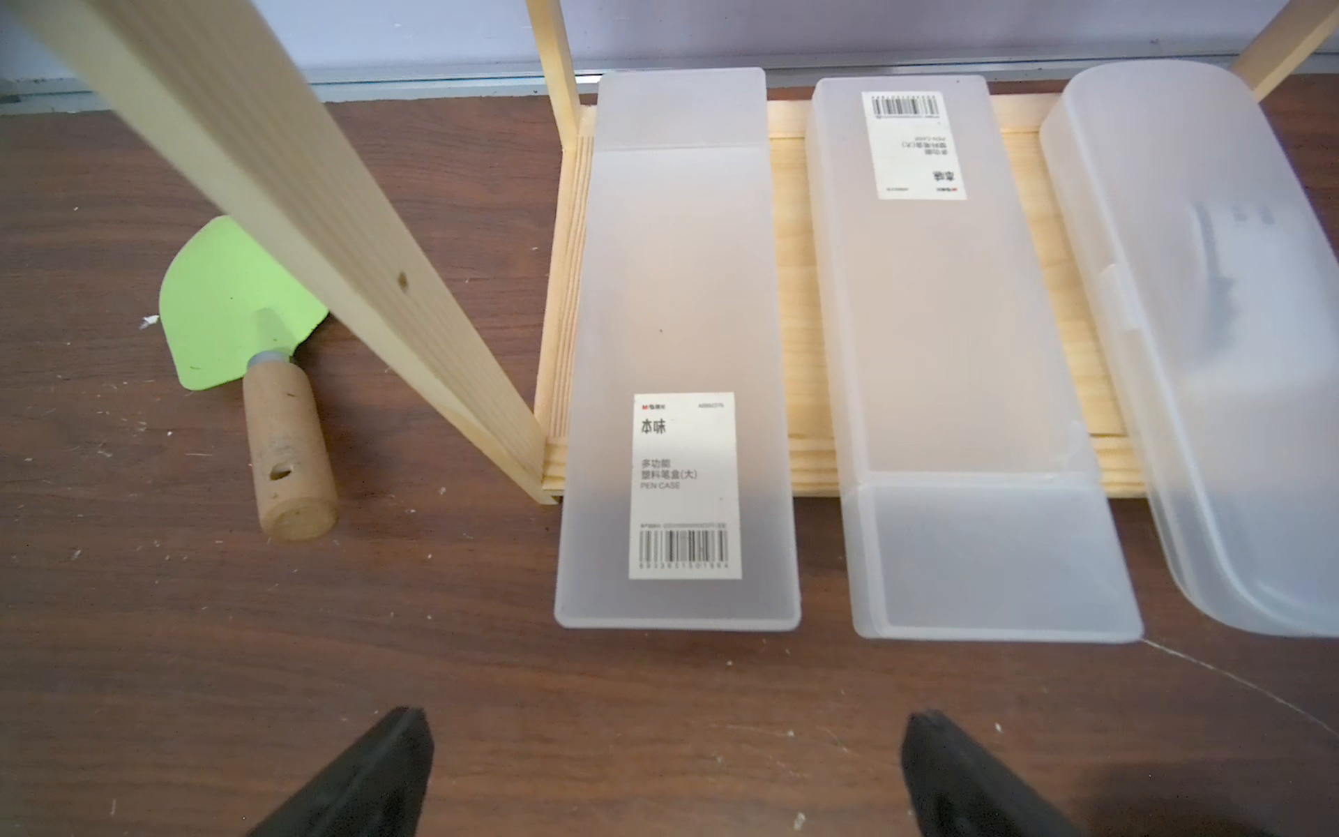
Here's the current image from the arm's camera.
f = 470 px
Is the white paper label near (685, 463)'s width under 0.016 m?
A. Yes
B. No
B.
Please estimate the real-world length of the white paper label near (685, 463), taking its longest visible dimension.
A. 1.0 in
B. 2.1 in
B.
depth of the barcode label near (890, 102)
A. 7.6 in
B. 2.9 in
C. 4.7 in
A.
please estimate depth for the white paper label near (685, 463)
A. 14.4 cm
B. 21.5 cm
A.
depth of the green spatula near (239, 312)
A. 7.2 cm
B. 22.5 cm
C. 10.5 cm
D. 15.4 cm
B.
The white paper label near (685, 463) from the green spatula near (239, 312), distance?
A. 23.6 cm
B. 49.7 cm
A.
